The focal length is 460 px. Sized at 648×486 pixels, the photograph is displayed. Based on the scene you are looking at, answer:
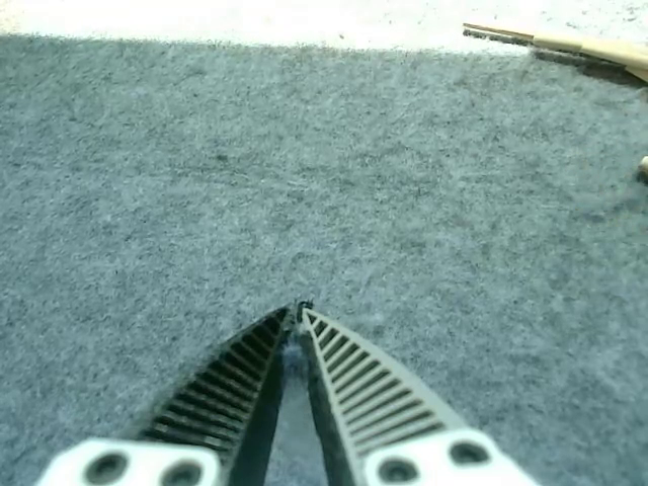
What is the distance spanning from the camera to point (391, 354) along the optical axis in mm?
169

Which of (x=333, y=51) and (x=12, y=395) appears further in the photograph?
(x=333, y=51)

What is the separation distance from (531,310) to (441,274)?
34 millimetres

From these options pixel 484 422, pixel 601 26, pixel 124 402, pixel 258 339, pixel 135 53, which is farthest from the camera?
pixel 135 53

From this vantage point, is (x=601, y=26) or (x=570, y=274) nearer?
(x=570, y=274)

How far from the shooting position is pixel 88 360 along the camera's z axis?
190 millimetres

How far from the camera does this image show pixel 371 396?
94mm

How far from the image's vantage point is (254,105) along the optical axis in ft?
0.78

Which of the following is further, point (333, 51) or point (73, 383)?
point (333, 51)

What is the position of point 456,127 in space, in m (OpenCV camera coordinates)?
(0.060, -0.052, 0.207)

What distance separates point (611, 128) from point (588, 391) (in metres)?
0.11

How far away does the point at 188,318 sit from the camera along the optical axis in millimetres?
190

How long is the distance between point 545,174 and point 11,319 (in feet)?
0.79

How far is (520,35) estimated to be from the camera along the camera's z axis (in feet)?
0.72

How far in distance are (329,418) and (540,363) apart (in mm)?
99

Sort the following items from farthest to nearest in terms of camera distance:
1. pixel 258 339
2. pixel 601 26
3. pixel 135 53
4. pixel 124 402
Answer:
pixel 135 53 → pixel 601 26 → pixel 124 402 → pixel 258 339

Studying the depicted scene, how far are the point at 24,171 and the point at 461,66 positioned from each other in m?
0.23

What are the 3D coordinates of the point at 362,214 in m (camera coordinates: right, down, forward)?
(0.017, -0.012, 0.196)

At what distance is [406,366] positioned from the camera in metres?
0.17

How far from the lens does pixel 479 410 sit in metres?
0.15

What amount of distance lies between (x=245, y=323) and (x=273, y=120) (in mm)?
104

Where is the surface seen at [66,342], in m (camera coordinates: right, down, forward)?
(-0.110, 0.043, 0.196)

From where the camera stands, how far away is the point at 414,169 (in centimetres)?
20.1
